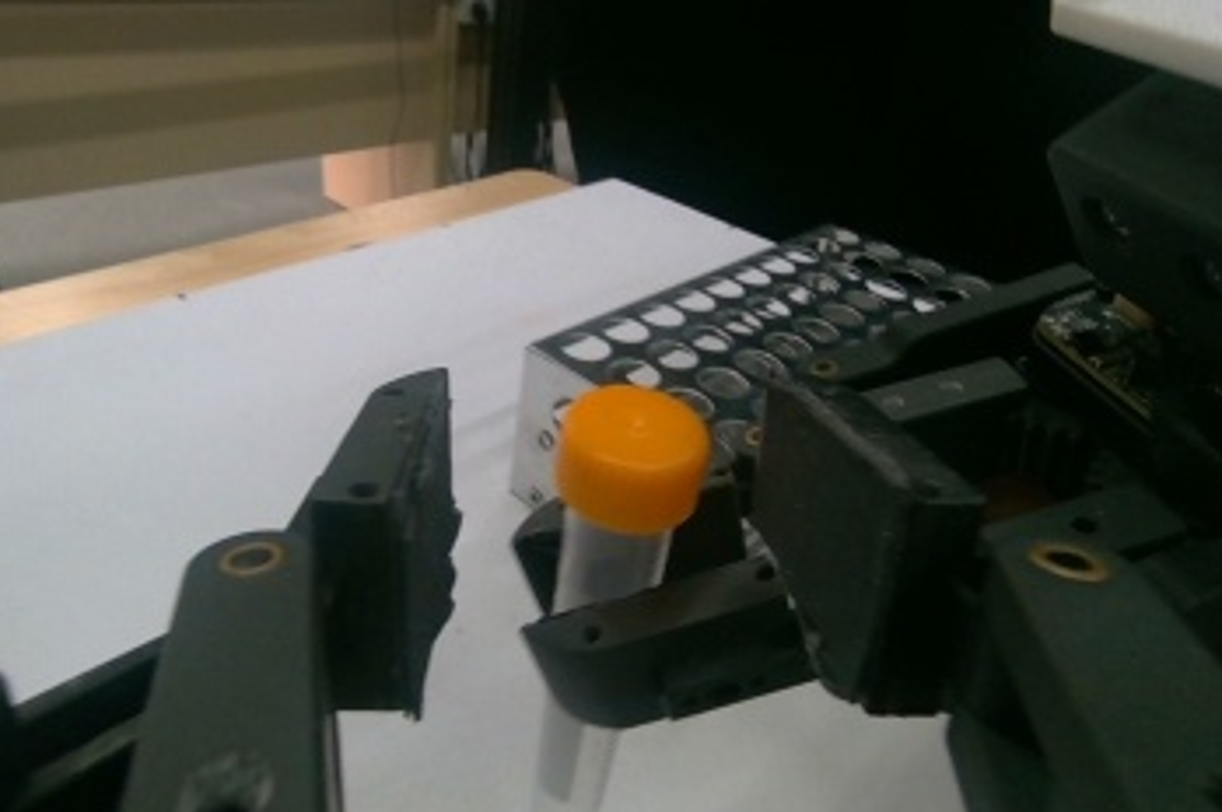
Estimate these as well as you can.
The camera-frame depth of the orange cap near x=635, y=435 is 11 centimeters.
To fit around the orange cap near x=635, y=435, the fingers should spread 2 centimeters.
